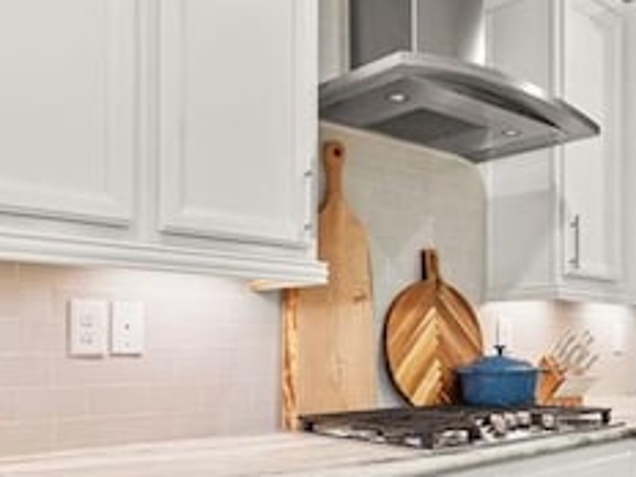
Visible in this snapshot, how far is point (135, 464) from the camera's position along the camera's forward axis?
5.03 ft

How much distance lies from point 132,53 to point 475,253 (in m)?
1.56

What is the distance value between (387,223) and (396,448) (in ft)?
2.98

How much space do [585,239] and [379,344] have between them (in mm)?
916

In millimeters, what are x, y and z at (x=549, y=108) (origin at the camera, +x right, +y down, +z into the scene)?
(666, -359, 2247)

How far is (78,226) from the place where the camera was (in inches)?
59.5

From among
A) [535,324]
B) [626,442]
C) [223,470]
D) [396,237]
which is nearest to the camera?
[223,470]

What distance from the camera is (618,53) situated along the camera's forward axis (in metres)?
2.98

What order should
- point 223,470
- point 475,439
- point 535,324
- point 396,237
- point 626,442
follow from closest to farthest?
point 223,470 → point 475,439 → point 626,442 → point 396,237 → point 535,324

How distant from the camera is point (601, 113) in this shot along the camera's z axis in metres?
2.89

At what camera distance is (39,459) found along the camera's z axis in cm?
161

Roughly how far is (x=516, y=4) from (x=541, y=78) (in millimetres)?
295

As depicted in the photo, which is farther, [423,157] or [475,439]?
[423,157]

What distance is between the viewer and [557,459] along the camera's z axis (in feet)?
6.22

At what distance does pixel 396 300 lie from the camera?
2475mm

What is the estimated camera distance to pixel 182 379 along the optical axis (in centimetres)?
193

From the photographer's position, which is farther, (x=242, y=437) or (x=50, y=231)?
(x=242, y=437)

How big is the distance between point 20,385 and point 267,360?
2.17 feet

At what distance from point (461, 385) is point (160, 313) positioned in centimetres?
108

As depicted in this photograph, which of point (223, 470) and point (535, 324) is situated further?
point (535, 324)

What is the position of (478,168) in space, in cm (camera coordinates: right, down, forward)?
(59, -24, 283)

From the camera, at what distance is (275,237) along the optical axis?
70.3 inches

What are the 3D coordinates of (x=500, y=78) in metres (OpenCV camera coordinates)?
(0.48, -0.40, 2.06)
